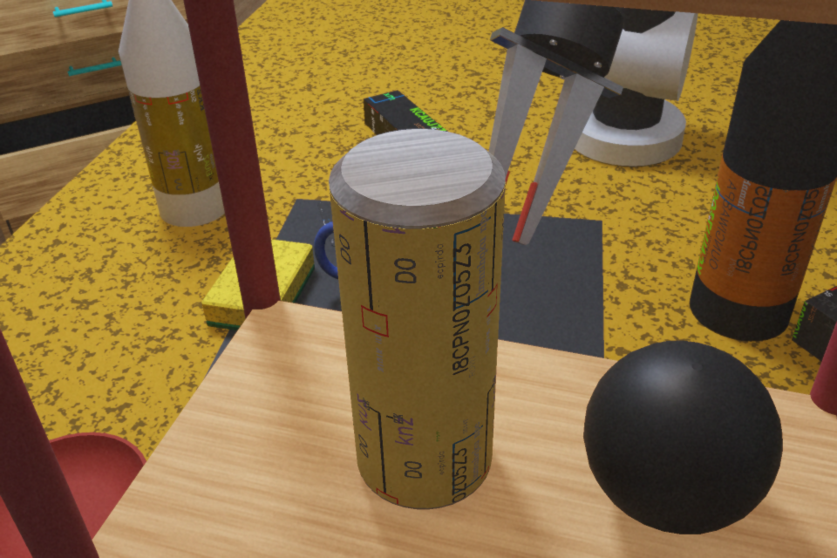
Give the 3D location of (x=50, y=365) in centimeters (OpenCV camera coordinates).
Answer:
(-32.1, 7.6, 73.3)

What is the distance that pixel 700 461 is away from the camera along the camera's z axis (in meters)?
0.263

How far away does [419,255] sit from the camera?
23.8 centimetres

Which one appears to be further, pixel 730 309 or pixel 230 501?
pixel 730 309

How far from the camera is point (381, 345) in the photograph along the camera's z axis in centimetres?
26.3

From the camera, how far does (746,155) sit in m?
0.648

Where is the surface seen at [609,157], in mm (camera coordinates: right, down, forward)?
(220, -141, 972)

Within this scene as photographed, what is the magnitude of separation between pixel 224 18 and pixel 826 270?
686 mm

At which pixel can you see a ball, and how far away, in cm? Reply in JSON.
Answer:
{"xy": [683, 437], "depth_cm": 26.4}

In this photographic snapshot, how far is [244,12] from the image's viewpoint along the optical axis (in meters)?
3.146

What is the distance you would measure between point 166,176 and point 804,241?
0.603 meters

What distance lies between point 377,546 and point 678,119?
2.676 ft

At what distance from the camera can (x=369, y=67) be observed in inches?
47.83

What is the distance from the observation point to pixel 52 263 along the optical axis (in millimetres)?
852

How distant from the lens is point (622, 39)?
0.910 meters

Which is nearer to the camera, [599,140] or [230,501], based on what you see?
[230,501]

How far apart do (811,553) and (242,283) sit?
26.3 centimetres

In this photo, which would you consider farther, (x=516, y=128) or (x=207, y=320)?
(x=207, y=320)
